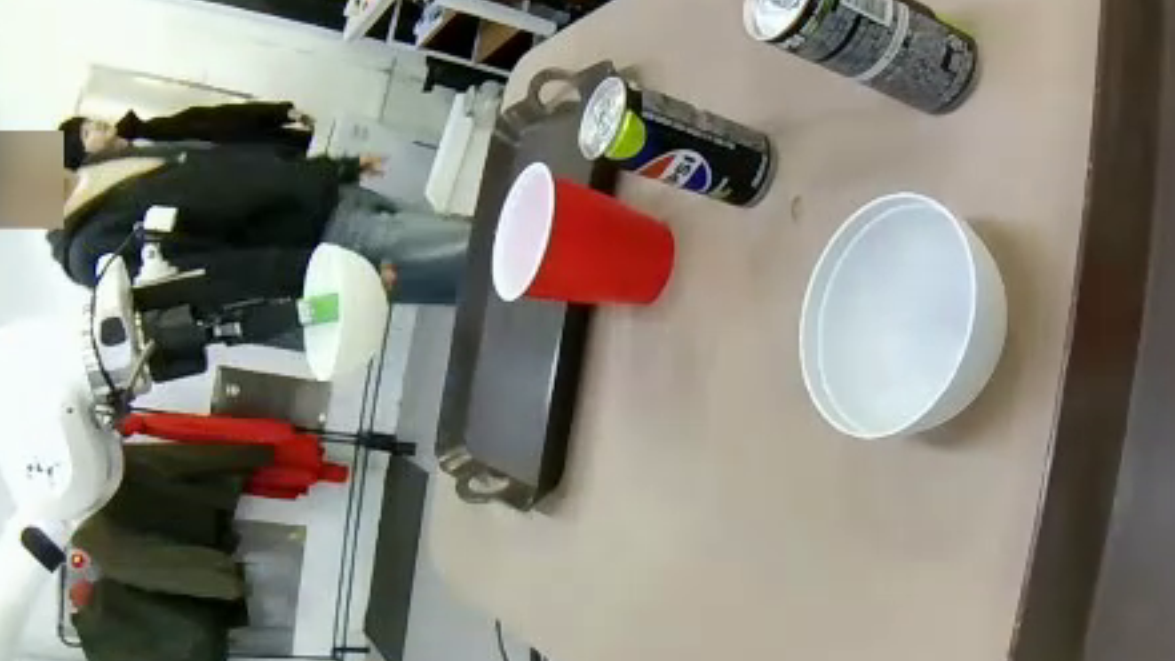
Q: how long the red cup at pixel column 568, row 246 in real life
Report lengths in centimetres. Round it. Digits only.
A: 12
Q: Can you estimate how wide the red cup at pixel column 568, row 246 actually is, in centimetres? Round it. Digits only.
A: 8
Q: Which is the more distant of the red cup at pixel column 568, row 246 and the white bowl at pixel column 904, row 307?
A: red cup
